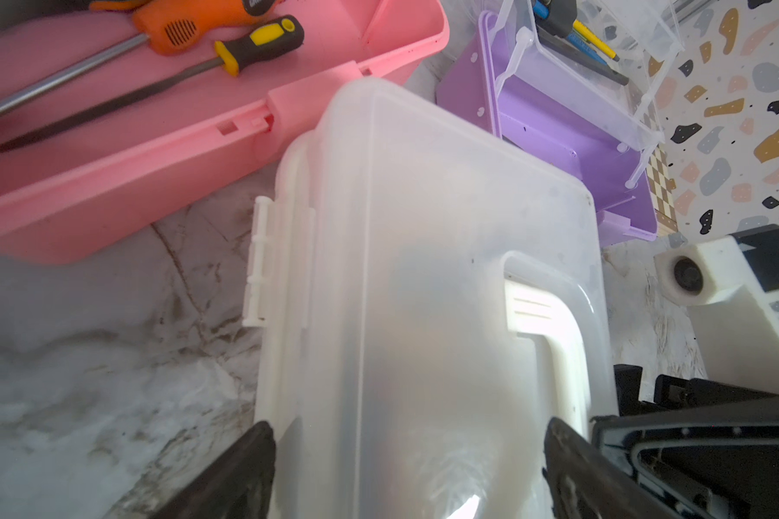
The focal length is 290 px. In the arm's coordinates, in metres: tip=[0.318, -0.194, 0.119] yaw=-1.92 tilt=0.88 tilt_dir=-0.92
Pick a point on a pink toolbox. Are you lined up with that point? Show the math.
Pink toolbox: at (93, 182)
Spot straight below the gripper: (316, 393)
Offset right in the image ~ -0.096 m
Offset up in the image ~ 0.075 m
Image right, in the arm's axes = (cos(yaw), sin(yaw)) = (cos(-1.92), sin(-1.92)) = (-0.342, -0.940)
Image up, in the arm's axes = (-sin(yaw), cos(yaw)) = (0.940, -0.342)
Move = offset right * image right + offset up * image up = -0.096 * (-0.342, -0.940) + 0.075 * (0.940, -0.342) = (0.103, 0.065) m
Goal = tip + move = (0.318, -0.194) + (0.103, 0.065) = (0.421, -0.129) m
Distance to move = sqrt(0.103**2 + 0.065**2) = 0.122 m
Lined up (within 0.02 m)? 0.122 >= 0.02, so no
